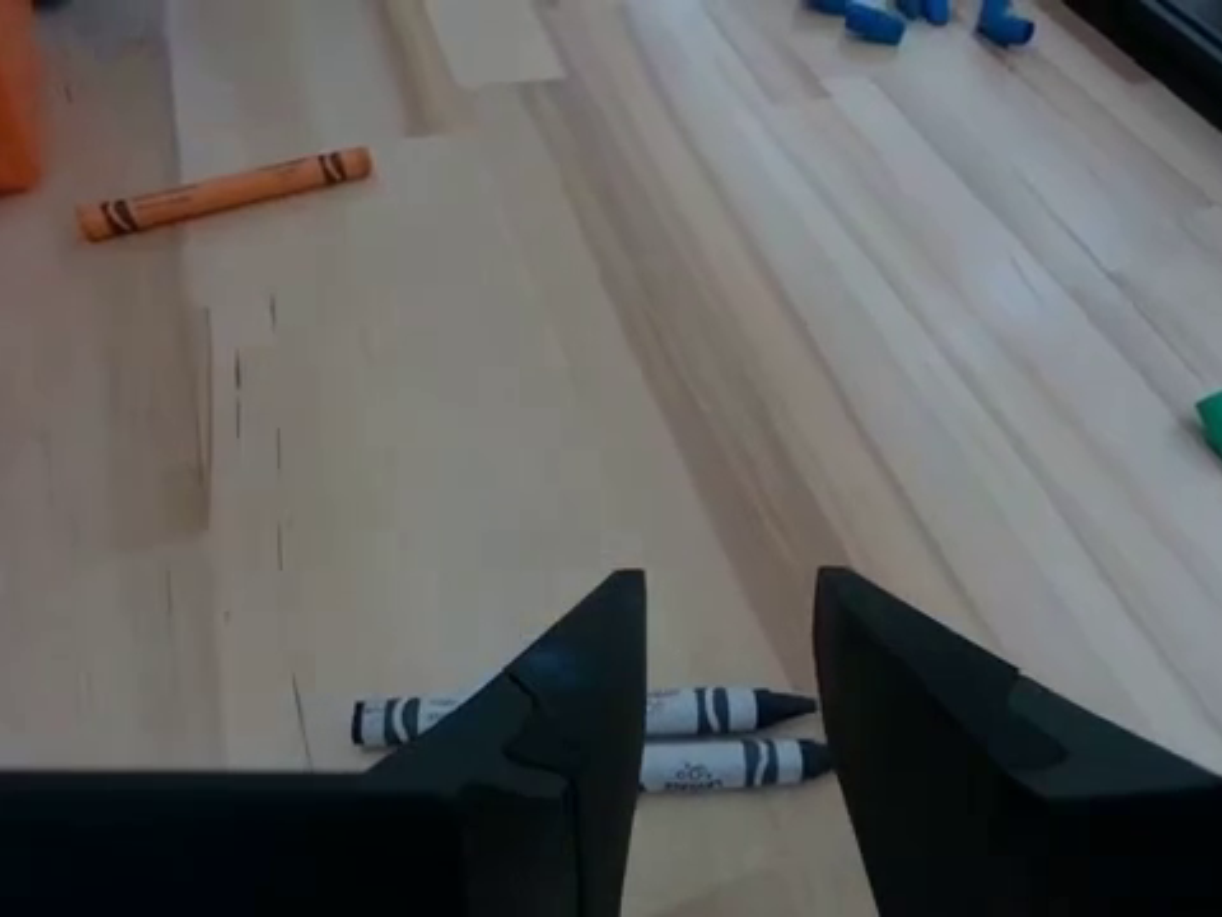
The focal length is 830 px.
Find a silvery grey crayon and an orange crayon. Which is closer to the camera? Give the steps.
Silvery grey crayon: at (752, 762), depth ≈ 16.2 cm
Orange crayon: at (128, 215), depth ≈ 22.9 cm
Depths: 16.2 < 22.9
Closer: silvery grey crayon
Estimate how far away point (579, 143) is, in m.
0.280
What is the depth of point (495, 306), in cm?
23.1
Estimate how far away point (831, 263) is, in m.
0.258
